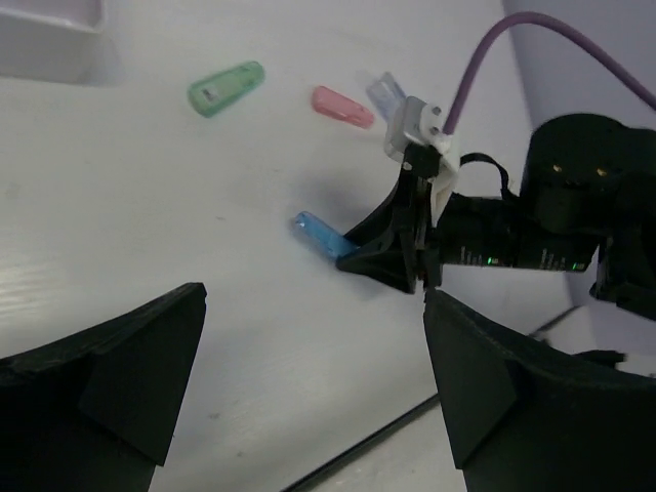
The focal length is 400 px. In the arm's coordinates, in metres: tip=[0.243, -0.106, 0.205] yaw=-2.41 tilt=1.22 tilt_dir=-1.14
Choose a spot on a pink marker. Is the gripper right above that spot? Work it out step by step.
Pink marker: pixel (329, 103)
Spot straight below the gripper: (157, 317)
Offset right in the picture ≈ 0.150 m
Offset up in the picture ≈ 0.233 m
Picture right, in the arm's axes = (cos(yaw), sin(yaw)) = (cos(-2.41), sin(-2.41)) = (-0.744, -0.668)
Picture up, in the arm's axes = (-sin(yaw), cos(yaw)) = (0.668, -0.744)
Move = offset right · picture right + offset up · picture up = 0.150 · (-0.744, -0.668) + 0.233 · (0.668, -0.744) = (0.044, -0.274) m
Goal = tip + move = (0.243, -0.106) + (0.044, -0.274) = (0.287, -0.380) m
Length of the move = √(0.044² + (-0.274)²) = 0.278 m
Lined up (within 0.02 m)? 0.278 ≥ 0.02, so no
